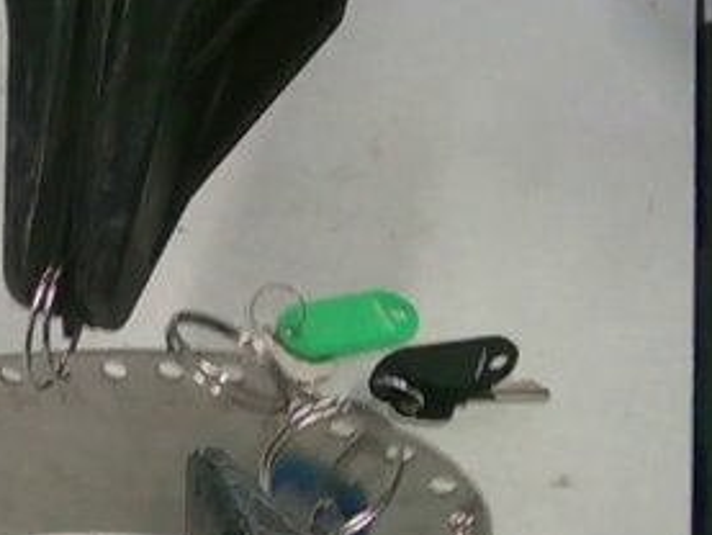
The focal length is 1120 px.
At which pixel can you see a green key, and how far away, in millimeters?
(345, 320), 374 millimeters

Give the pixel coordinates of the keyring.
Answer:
(42, 343)

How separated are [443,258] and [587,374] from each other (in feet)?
0.203

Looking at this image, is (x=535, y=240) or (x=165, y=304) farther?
(x=535, y=240)

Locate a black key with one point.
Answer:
(440,374)

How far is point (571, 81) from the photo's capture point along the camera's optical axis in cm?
49.3

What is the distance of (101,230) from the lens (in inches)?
6.22

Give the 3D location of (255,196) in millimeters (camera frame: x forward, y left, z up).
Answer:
(410, 37, 26)

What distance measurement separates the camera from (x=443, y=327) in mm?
386

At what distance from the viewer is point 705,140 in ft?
1.591

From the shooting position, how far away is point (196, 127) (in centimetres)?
17.2

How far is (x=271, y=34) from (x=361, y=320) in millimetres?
195

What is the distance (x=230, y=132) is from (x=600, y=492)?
21.2 cm

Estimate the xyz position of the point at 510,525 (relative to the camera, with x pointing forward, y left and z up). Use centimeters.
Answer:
(33.7, -4.3, -7.5)

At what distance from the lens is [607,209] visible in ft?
1.453

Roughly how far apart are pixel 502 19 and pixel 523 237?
0.134 meters

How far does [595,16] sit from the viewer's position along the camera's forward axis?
0.530 meters

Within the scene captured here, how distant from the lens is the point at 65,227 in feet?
0.525
